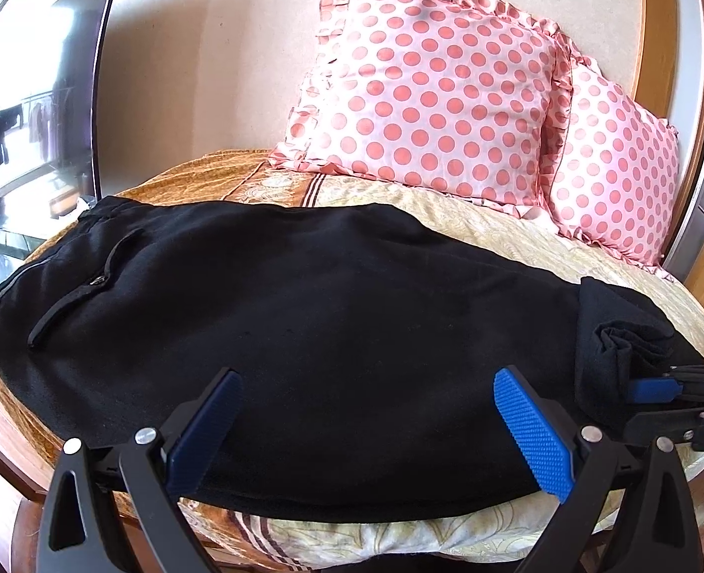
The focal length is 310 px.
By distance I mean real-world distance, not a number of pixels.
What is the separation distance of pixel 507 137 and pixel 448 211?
200 mm

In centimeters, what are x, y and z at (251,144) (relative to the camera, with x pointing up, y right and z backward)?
(31.2, -22.6, -60.2)

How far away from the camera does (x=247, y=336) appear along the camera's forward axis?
15.3 cm

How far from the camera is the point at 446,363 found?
0.17 m

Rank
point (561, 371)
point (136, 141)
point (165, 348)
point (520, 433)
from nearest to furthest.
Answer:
point (520, 433), point (165, 348), point (561, 371), point (136, 141)

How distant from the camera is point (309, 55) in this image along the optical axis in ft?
1.59

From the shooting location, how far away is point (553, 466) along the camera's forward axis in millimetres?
58

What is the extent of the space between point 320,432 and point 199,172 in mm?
411

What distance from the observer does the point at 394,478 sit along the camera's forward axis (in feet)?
0.34

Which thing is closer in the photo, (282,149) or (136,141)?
(282,149)

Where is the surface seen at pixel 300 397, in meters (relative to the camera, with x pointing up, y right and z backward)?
(-0.049, -0.023, -0.130)

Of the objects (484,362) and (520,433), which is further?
(484,362)

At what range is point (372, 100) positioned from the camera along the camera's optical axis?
1.402 ft

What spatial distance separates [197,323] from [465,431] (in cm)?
14.8

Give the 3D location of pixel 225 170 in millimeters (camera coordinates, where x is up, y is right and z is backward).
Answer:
(175, -194, -416)

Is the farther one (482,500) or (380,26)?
(380,26)

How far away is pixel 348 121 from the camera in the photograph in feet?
1.45

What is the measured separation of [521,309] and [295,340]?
0.17 meters

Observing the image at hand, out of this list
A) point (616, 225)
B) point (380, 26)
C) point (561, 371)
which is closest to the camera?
point (561, 371)

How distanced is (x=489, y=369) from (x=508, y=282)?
10.7cm

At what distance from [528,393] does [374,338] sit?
0.10 metres

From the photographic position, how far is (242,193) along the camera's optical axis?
1.171 ft

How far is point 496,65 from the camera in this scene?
39.3 cm
